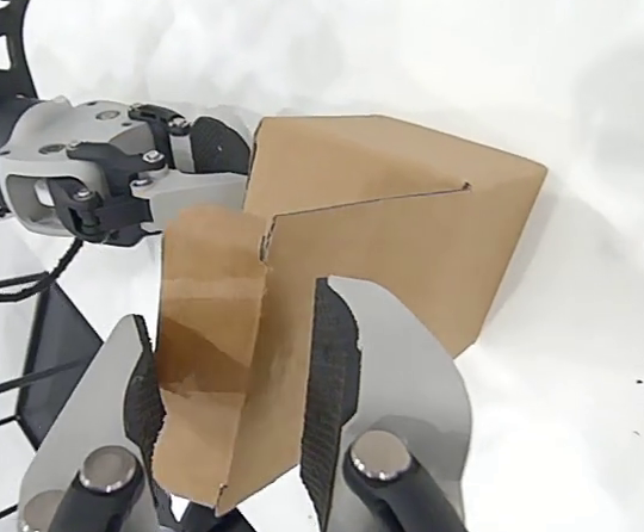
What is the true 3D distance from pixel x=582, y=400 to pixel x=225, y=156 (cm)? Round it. ~18 centimeters
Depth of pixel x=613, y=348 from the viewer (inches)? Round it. ~9 inches
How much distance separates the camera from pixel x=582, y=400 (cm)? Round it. ~23 centimeters
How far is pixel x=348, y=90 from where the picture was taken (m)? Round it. ~0.28 meters
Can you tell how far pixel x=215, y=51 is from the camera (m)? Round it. ~0.33 meters
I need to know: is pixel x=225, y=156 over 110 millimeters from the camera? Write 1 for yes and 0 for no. 1
